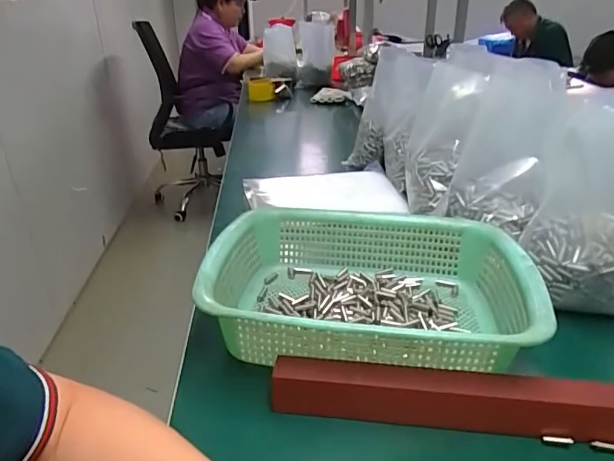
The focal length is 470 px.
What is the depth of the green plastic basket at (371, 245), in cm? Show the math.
Edge pixels: (192, 286), (549, 293)
True span ≈ 35.5 cm
Apparent span = sqrt((549 - 192)^2 + (293 - 286)^2) = 357 px
Depth = focal length * true span / apparent span = 470 * 35.5 / 357 = 46.7 cm
